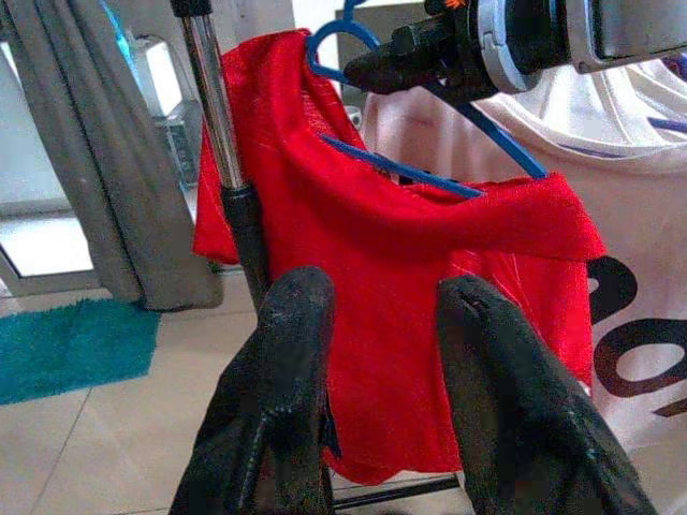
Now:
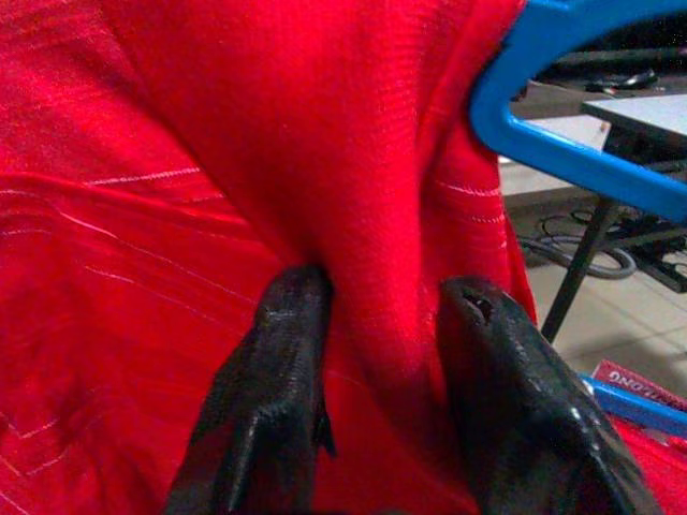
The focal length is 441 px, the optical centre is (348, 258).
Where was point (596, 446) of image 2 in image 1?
on the gripper
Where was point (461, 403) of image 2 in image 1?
on the gripper
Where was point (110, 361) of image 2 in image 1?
out of view
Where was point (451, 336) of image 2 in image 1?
on the gripper
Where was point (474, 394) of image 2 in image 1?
on the gripper
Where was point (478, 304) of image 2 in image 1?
on the gripper
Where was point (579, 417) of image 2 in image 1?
on the gripper
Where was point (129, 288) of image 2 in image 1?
out of view
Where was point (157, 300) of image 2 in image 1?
out of view
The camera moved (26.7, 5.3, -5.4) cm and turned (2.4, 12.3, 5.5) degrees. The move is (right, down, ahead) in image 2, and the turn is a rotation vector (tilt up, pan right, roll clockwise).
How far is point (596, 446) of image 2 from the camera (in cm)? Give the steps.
In image 1: it moves with the camera, so can't triangulate
Depth ≈ 5.4 cm
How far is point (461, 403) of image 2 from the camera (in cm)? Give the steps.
In image 1: it moves with the camera, so can't triangulate
Depth ≈ 8.0 cm
